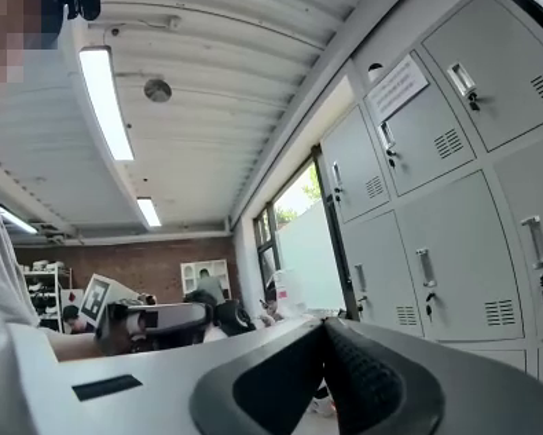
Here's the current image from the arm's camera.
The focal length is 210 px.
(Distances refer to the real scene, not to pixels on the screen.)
the point at (209, 176) / the point at (473, 91) distance - 331.4 cm
the point at (451, 158) range from camera - 38.8 cm
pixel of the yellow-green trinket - no yellow-green trinket in this image
lockers in view - true
